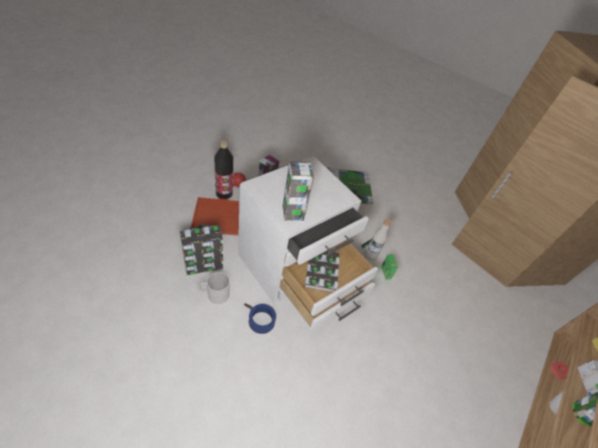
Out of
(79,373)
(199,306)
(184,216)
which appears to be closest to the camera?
(79,373)

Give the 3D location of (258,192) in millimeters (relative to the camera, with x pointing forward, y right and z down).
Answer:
(1326, -142, -110)

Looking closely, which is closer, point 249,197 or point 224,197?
point 249,197

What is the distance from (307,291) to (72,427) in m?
0.847

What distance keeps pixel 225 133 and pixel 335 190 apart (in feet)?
3.518

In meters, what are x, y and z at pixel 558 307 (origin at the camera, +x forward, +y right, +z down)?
(1.718, 1.176, 0.379)

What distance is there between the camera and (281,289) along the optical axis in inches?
57.68

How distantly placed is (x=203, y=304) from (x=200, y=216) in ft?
1.522

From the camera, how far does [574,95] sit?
1234 millimetres

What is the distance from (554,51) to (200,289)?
1.674 m

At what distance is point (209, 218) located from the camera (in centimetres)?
177.0

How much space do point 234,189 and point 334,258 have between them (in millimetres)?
712

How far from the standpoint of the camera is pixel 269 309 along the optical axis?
146.0cm

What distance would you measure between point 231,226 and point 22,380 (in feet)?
3.050

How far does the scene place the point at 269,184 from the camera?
1.362 m

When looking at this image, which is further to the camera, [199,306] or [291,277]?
[199,306]

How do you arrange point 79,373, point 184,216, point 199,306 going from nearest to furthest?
point 79,373
point 199,306
point 184,216

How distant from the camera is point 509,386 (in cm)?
144.0

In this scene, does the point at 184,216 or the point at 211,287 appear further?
the point at 184,216

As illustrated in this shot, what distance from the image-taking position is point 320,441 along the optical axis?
4.031ft

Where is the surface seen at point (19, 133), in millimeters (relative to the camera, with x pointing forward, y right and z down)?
(1972, -1456, -474)

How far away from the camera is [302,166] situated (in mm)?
1140

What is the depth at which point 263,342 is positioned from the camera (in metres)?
1.421
